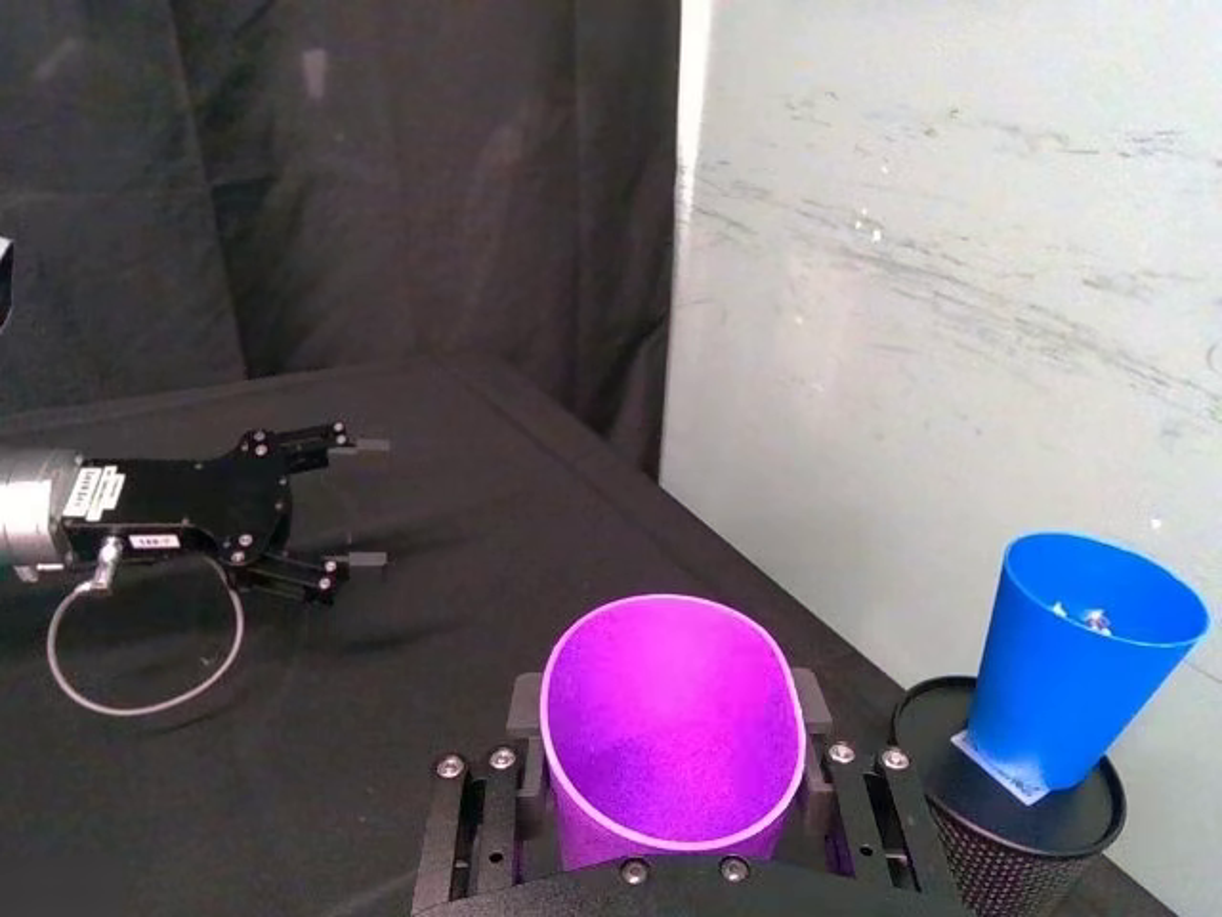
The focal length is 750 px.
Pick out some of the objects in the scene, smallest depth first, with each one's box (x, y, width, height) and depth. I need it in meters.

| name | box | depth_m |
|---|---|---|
| blue plastic cup | [968, 533, 241, 256] | 0.242 |
| black mesh container | [892, 676, 235, 241] | 0.259 |

